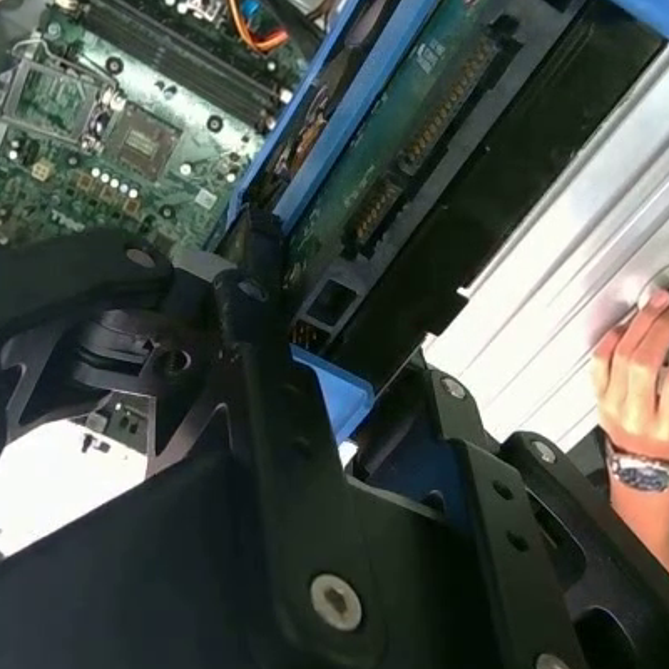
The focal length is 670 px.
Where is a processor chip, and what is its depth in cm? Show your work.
Pixel: (144, 141)
Endpoints: (116, 127), (170, 157)
Size in pixels = √((170 - 116)² + (157 - 127)²) = 62 px
Physical size ≈ 4.2 cm
Depth = focal length · physical size / size in pixels = 670 · 4.2 / 62 = 45.4 cm
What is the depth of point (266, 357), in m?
0.100
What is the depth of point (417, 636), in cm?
7.4
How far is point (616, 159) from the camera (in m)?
0.465
